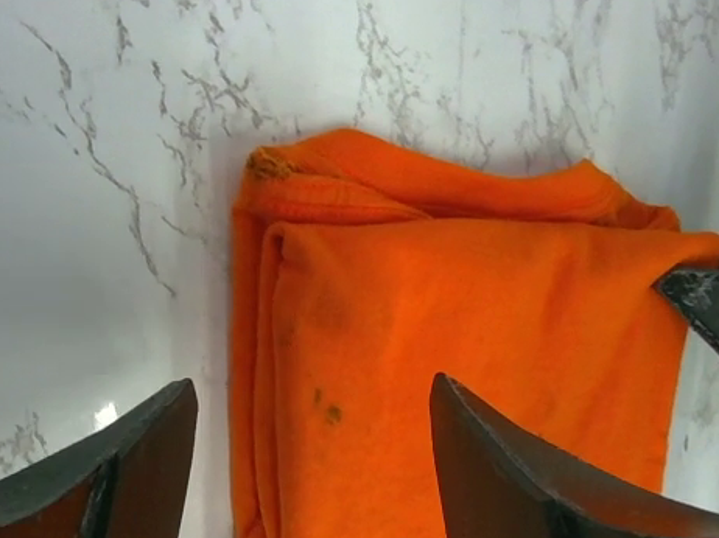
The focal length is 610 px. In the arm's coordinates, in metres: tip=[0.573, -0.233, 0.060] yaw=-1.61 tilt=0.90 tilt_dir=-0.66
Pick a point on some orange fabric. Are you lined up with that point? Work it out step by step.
Orange fabric: at (392, 266)
Where the gripper would land if it went straight down: (263, 371)
Gap right in the picture ≈ 0.034 m
Gap up in the picture ≈ 0.027 m
Picture right, in the arm's axes = (cos(yaw), sin(yaw)) = (cos(-1.61), sin(-1.61)) = (-0.039, -0.999)
Picture up, in the arm's axes = (-sin(yaw), cos(yaw)) = (0.999, -0.039)
Move = gap right * picture right + gap up * picture up = 0.034 * (-0.039, -0.999) + 0.027 * (0.999, -0.039) = (0.026, -0.035) m
Goal = tip + move = (0.573, -0.233) + (0.026, -0.035) = (0.599, -0.268) m
Distance to move = sqrt(0.026^2 + (-0.035)^2) = 0.044 m
Lined up (within 0.02 m)? 0.044 >= 0.02, so no
